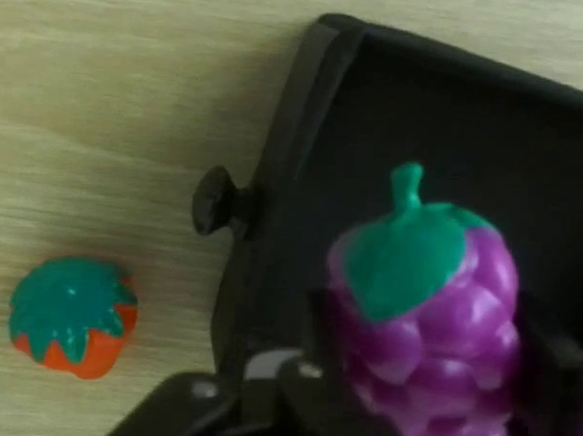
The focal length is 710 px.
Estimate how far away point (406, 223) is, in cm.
14.3
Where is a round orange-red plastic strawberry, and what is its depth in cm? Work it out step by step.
Location: (73, 316)
Edges: (13, 292), (132, 331)
Apparent span = √((132 − 13)² + (331 − 292)²) = 125 px
Actual span ≈ 4.4 cm
Depth = focal length × actual span ÷ apparent span = 710 × 4.4 ÷ 125 = 25.0 cm
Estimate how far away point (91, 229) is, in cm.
27.1
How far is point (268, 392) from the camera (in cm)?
12.7
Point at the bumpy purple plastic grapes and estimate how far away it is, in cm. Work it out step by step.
Location: (450, 336)
Edges: (334, 331), (516, 328)
Apparent span = √((516 − 334)² + (331 − 328)²) = 182 px
Actual span ≈ 3.7 cm
Depth = focal length × actual span ÷ apparent span = 710 × 3.7 ÷ 182 = 14.4 cm
